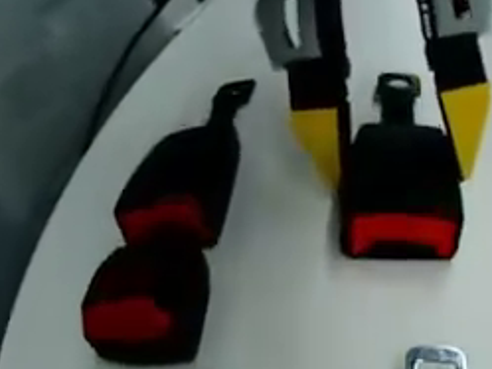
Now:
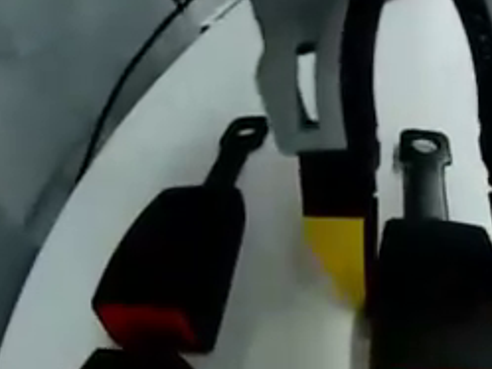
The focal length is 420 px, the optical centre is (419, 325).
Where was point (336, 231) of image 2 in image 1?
[316, 121]
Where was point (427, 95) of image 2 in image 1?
[389, 52]
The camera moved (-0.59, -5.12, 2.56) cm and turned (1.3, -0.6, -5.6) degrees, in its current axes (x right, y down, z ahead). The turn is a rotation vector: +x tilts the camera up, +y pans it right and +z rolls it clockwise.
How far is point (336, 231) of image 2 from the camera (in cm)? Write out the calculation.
Match in image 1: (316, 121)
Lens distortion: too large to triangulate
Estimated depth: about 13.7 cm
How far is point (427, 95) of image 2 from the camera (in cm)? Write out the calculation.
Match in image 1: (389, 52)
Lens distortion: too large to triangulate
Estimated depth: about 26.0 cm
